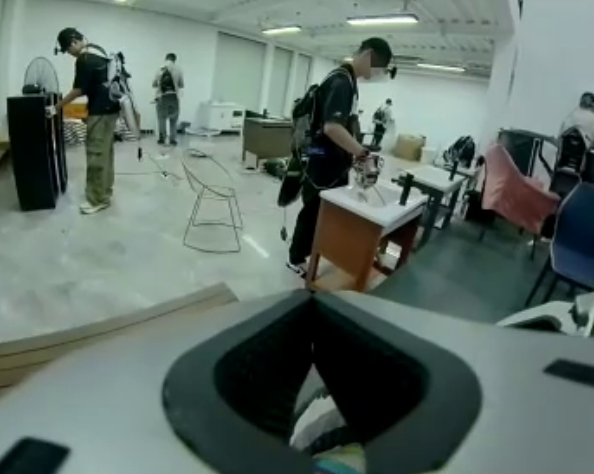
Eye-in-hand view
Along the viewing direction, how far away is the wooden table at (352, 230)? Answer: That's 52.6 inches.
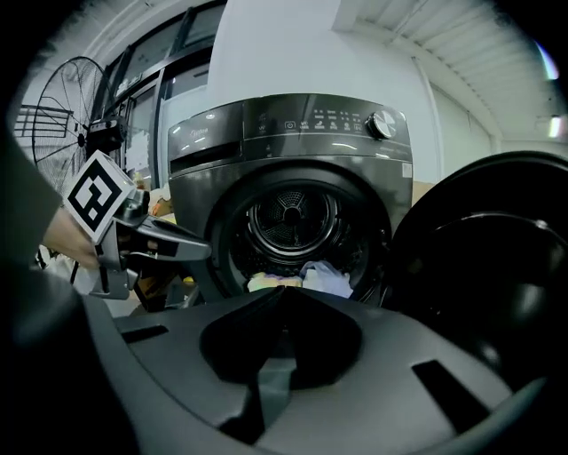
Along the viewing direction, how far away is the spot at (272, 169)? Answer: That's 9.5 inches.
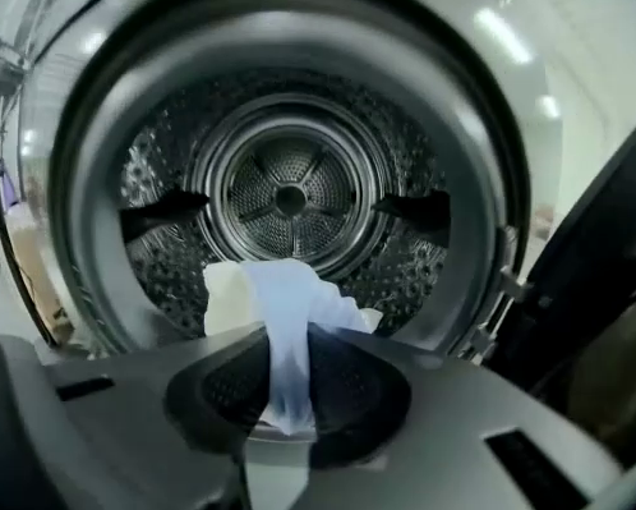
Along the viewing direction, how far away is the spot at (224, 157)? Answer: That's 17.6 inches.
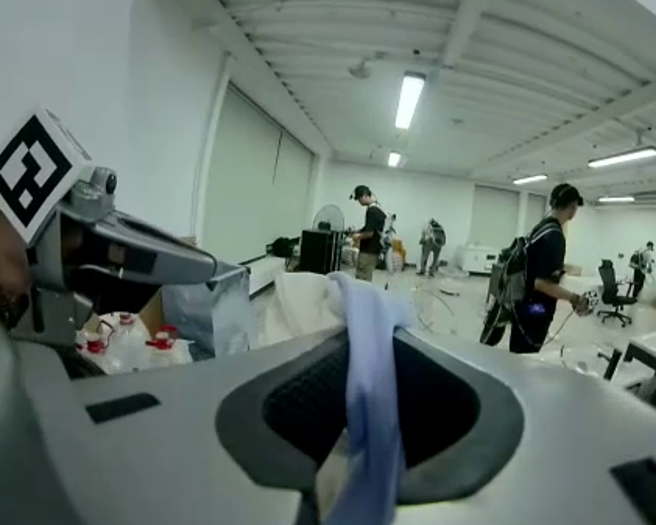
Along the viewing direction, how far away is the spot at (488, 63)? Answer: That's 50.8 inches.
